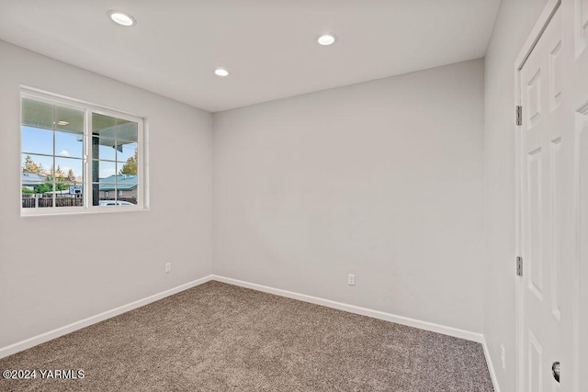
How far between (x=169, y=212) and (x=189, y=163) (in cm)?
74

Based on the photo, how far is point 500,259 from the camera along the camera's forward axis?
1887 millimetres

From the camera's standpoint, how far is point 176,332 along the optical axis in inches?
108

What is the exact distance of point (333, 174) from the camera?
3334 millimetres

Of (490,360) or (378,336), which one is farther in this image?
(378,336)

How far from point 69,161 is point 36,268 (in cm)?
105

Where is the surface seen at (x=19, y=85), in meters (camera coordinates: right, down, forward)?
(-2.34, -0.94, 2.42)

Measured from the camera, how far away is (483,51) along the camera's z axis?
2.44m

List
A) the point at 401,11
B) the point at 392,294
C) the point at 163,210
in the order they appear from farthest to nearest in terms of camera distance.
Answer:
1. the point at 163,210
2. the point at 392,294
3. the point at 401,11

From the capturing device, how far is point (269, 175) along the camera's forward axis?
383 cm

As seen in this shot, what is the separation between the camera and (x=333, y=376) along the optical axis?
6.89 ft

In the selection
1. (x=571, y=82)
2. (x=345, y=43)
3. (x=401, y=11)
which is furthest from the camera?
(x=345, y=43)

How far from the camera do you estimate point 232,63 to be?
273cm

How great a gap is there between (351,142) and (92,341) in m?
3.19

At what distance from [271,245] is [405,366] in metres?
2.10

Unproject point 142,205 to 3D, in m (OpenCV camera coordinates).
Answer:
(-1.86, 0.11, 3.50)

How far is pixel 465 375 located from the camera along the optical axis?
212 cm

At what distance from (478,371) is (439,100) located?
2.32m

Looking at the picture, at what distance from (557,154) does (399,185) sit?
196 cm

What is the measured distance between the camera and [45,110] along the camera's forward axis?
2.70 meters

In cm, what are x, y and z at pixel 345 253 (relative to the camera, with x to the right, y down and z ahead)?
(60, 67, 327)

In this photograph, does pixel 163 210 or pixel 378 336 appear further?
pixel 163 210

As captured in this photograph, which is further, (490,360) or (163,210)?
(163,210)
